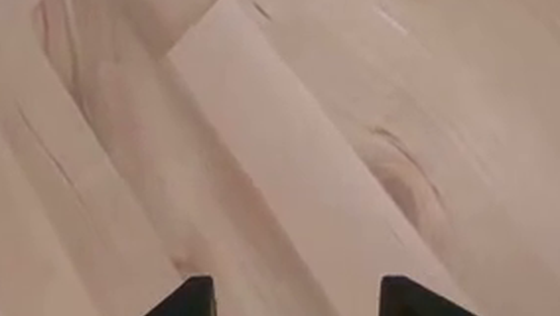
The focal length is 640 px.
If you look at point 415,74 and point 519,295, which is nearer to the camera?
point 519,295

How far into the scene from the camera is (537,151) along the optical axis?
22.1 cm

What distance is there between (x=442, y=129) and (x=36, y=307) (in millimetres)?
207

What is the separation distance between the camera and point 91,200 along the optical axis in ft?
0.97

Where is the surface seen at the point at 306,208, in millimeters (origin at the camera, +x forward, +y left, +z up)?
(252, -10, -20)

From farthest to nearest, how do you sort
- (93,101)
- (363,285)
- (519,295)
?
(93,101) > (363,285) > (519,295)

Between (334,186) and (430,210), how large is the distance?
3.8cm

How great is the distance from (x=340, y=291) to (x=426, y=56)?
93 mm

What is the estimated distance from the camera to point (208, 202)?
27.0 centimetres

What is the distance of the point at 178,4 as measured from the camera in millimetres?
289

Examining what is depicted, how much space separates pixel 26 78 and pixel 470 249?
232 mm

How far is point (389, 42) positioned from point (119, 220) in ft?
0.47

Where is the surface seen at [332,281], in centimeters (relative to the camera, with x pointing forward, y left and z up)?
(24.4, -2.0, -4.7)

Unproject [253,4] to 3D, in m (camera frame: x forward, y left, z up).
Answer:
(0.274, 0.012, 0.065)

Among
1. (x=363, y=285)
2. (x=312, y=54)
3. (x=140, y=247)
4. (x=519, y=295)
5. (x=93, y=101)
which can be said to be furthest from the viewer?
(x=93, y=101)

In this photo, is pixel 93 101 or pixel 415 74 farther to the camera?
pixel 93 101

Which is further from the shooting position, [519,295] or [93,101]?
[93,101]

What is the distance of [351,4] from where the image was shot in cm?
25.6

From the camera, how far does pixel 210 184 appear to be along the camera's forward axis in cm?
27.1

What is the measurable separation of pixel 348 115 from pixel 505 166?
61 mm

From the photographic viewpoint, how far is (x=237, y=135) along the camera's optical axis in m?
0.27

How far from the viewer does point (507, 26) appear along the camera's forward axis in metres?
0.23

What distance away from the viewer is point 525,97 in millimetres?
225
